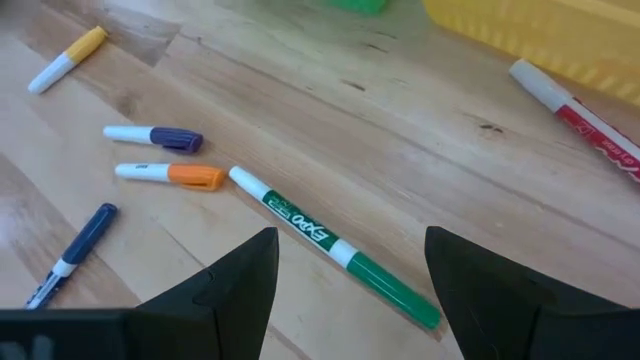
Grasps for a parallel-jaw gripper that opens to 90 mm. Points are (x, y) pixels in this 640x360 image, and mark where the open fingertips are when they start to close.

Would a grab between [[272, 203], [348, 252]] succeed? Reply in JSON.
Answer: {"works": false, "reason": "too_narrow"}

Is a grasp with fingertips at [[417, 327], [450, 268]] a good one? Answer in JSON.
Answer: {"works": false, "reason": "off_balance"}

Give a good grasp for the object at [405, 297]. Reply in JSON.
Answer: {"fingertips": [[303, 262], [338, 209]]}

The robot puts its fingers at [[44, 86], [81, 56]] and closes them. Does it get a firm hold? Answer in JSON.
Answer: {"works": false, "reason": "too_narrow"}

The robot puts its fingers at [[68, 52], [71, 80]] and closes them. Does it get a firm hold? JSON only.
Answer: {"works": true}

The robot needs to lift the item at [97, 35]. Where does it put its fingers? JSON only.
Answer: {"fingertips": [[62, 46], [75, 89]]}

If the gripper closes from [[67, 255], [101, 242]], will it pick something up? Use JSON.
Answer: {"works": false, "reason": "slips"}

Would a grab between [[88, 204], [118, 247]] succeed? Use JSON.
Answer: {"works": true}

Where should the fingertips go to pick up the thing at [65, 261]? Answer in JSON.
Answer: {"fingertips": [[68, 241], [89, 273]]}

